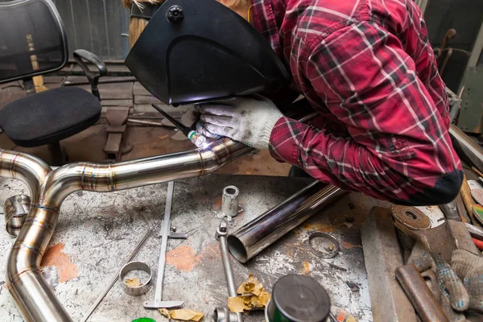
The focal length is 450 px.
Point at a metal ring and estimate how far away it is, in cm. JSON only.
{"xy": [140, 287], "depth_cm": 67.4}
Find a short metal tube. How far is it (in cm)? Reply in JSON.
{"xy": [280, 220], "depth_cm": 77.3}
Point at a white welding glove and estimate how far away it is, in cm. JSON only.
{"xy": [240, 120], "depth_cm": 78.9}
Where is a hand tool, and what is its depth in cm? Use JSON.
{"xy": [163, 257], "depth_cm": 73.6}
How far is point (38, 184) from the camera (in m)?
0.766
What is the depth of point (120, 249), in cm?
75.1
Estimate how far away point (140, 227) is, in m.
0.793
